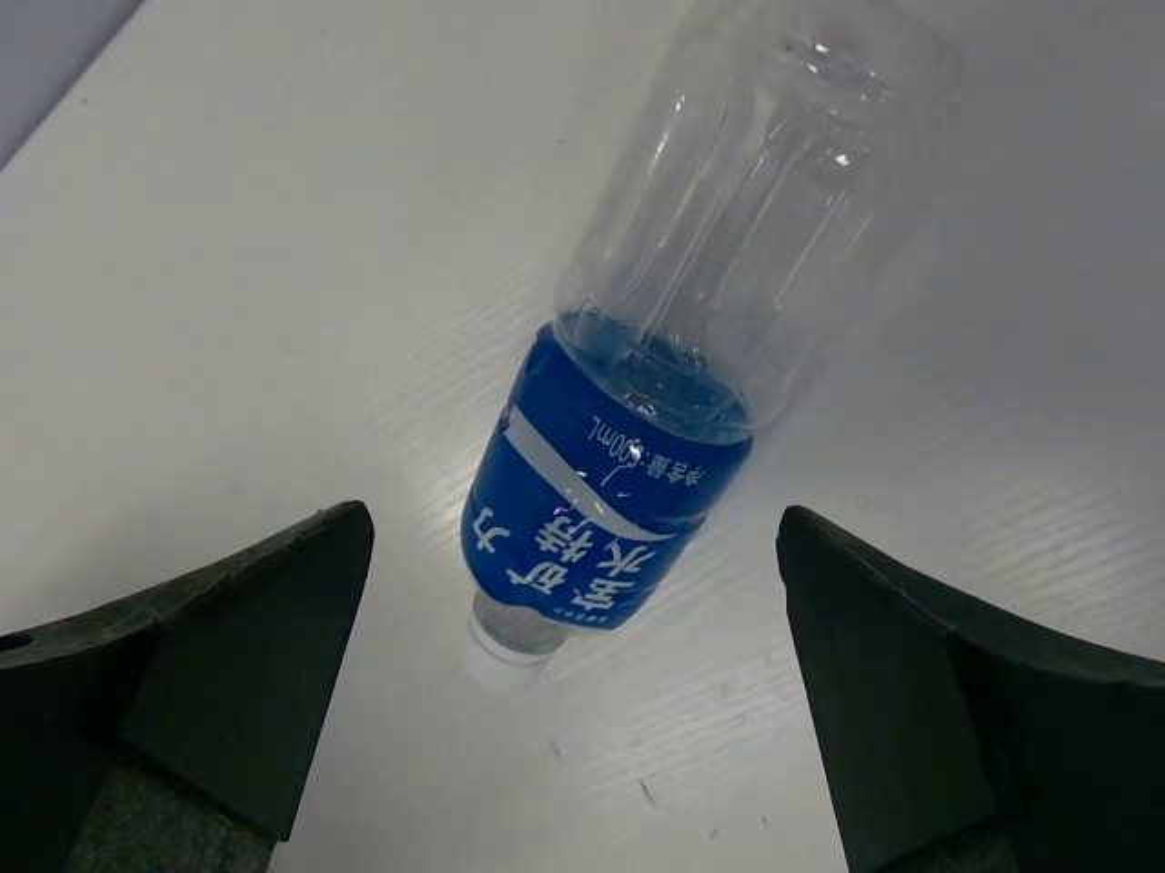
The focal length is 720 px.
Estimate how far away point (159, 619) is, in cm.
8.5
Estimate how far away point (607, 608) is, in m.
0.194
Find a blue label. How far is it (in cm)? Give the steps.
Pixel: (588, 501)
Endpoints: (490, 445), (679, 551)
Size in pixels = √((679 - 490)² + (551 - 445)²) = 217 px
Real size ≈ 5.7 cm
Depth = focal length × real size / size in pixels = 720 × 5.7 / 217 = 18.9 cm
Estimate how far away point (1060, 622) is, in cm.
21.5
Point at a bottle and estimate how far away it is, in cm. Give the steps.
Pixel: (698, 299)
Endpoints: (561, 285), (789, 391)
Size in pixels = √((789 - 561)² + (391 - 285)²) = 251 px
Real size ≈ 7.8 cm
Depth = focal length × real size / size in pixels = 720 × 7.8 / 251 = 22.4 cm
